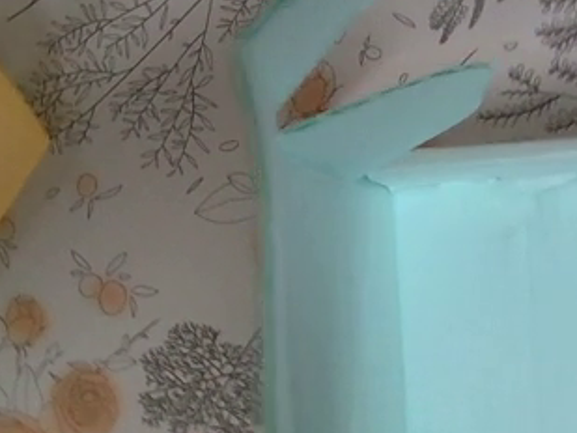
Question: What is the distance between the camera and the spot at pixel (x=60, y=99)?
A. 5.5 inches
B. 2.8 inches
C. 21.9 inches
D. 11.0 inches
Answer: D

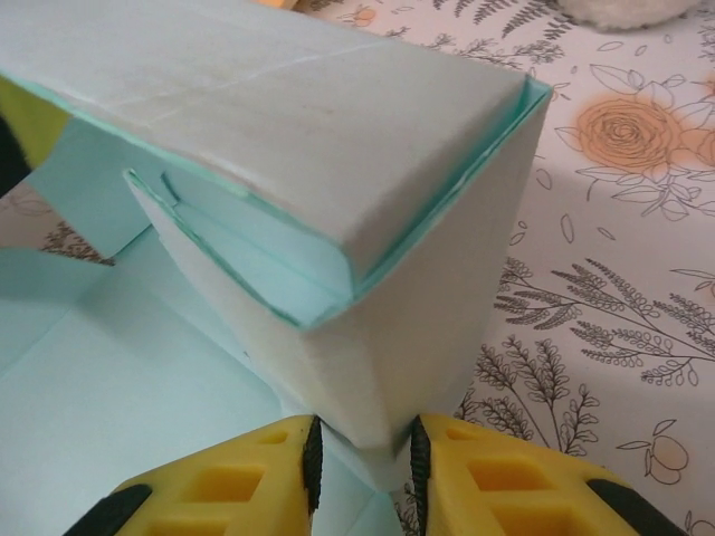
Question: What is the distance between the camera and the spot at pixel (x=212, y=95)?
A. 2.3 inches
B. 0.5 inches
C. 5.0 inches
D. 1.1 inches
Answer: A

